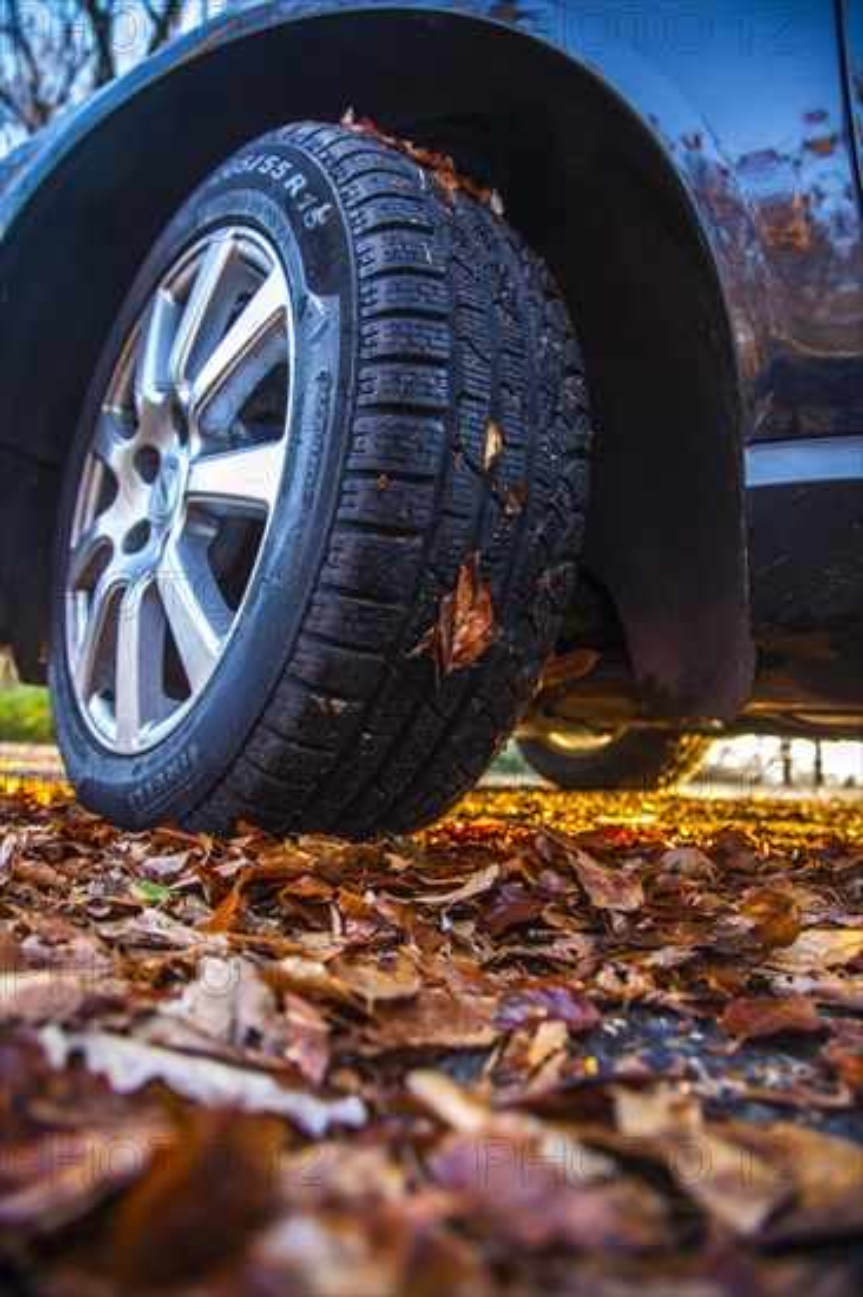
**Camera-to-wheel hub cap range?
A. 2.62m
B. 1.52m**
B

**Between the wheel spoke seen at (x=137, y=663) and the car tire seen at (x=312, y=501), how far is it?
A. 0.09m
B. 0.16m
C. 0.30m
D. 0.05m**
C

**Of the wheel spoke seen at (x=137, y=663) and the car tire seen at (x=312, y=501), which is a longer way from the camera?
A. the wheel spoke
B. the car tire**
A

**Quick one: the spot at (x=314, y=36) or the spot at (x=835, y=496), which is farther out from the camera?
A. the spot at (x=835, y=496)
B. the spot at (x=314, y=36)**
B

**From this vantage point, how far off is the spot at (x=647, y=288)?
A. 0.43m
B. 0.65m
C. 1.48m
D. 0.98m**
C

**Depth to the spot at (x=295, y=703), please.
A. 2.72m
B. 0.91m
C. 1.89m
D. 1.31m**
D

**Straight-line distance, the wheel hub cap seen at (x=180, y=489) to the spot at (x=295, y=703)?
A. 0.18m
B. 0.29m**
B

